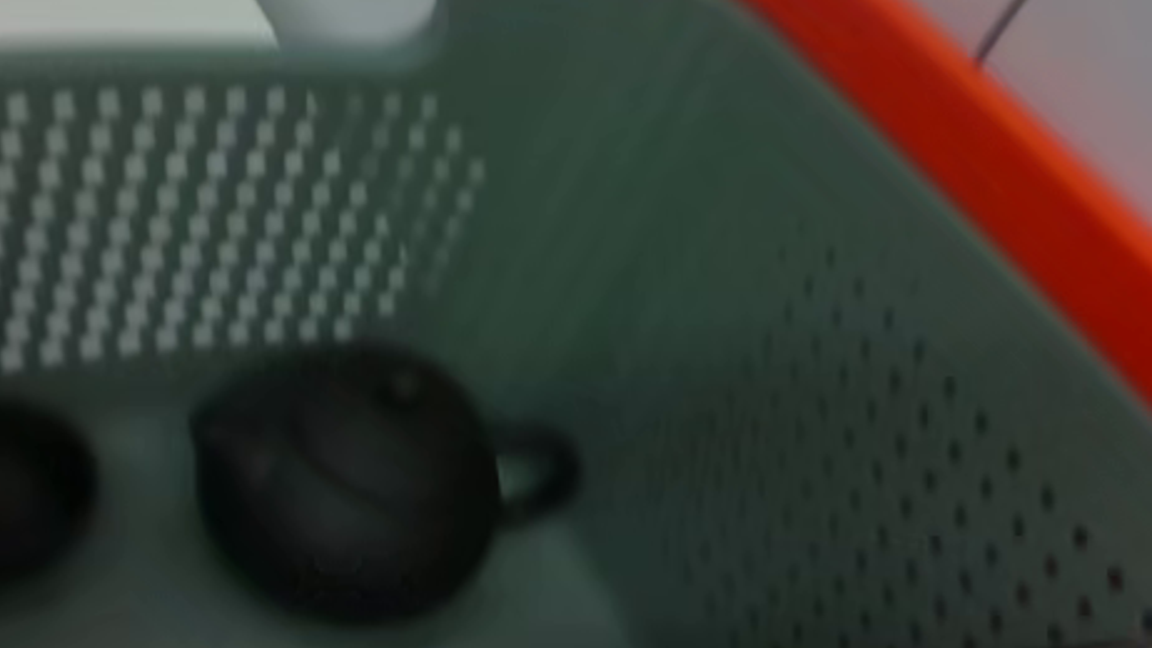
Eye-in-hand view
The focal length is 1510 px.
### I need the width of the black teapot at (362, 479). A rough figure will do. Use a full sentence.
The real-world width of the black teapot at (362, 479) is close to 7 centimeters.

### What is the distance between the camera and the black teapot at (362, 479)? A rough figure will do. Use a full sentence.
From the lens, the black teapot at (362, 479) is about 36 centimeters away.

